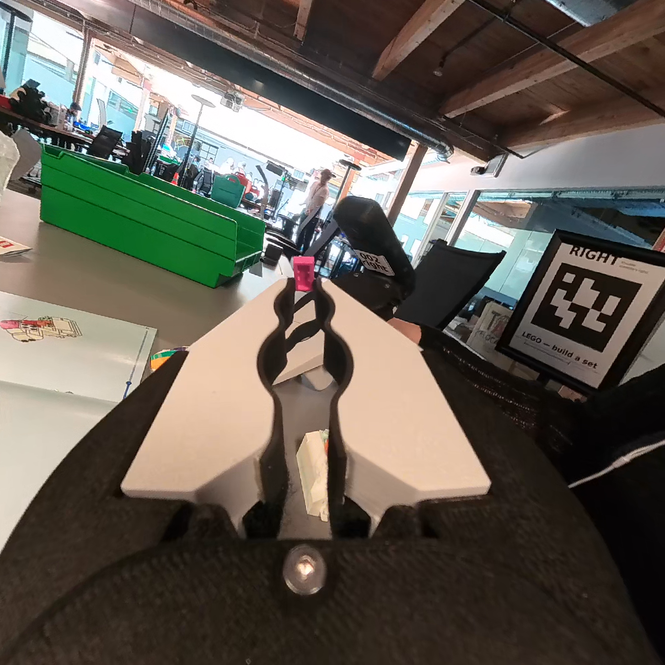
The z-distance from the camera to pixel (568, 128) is 484 cm.
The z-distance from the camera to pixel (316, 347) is 31 cm.
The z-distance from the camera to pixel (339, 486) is 22 cm.
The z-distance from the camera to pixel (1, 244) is 35 cm.
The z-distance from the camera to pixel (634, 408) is 35 cm.
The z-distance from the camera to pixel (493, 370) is 42 cm.
